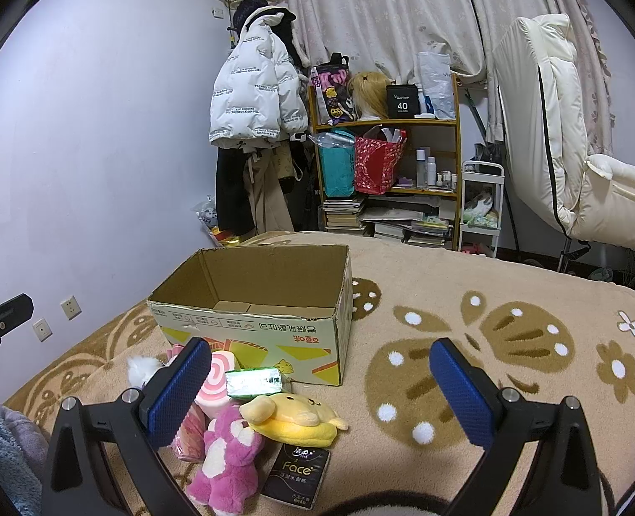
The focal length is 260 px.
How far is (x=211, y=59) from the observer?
3.756 feet

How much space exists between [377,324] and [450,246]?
3.193ft

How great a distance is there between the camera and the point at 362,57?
1.050m

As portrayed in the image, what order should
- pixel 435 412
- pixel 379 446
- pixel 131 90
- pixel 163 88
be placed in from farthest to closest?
pixel 163 88, pixel 131 90, pixel 435 412, pixel 379 446

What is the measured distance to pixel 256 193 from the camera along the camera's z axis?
50.01 inches

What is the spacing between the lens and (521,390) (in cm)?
20.5

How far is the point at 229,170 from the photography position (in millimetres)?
1171

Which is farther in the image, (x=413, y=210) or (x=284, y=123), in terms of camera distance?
(x=413, y=210)

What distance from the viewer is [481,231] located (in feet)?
3.165

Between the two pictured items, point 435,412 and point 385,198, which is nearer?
point 435,412

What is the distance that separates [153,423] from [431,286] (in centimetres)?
45.1

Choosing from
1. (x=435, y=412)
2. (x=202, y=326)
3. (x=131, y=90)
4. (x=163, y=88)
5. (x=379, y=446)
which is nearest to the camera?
(x=379, y=446)

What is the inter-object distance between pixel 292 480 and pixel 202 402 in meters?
0.117

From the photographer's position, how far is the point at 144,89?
88.2 cm

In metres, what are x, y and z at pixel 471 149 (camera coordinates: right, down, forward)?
(0.789, -0.564, 1.077)

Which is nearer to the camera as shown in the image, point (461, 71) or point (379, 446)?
point (379, 446)

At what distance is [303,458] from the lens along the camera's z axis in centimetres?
18.2

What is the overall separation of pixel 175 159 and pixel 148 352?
115.3cm

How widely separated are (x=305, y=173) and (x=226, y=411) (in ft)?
4.300

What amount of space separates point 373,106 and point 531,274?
0.994m

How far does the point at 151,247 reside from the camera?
1.131 metres

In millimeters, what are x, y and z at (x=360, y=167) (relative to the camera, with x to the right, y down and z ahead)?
(188, -405, 1096)

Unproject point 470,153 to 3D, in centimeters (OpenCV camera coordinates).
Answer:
(78.1, -54.4, 108.4)
